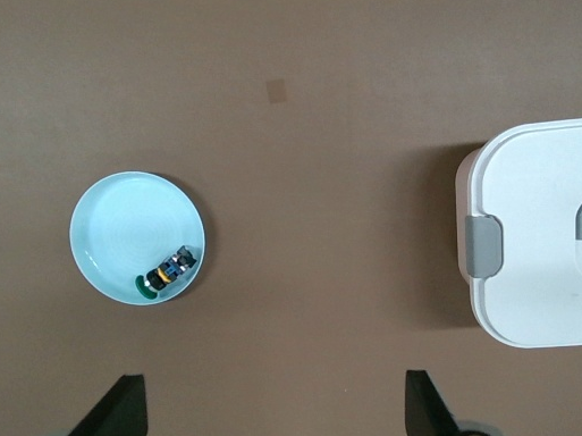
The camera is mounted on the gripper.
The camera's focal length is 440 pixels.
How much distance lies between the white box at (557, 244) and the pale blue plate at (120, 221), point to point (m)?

That's roughly 0.535 m.

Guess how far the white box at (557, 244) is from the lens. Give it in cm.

Roughly 44.1 cm from the viewpoint.

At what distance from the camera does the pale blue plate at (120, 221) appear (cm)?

Roughly 60.4 cm.

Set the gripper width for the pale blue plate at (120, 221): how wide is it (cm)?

About 18.8 cm, judging by the image.

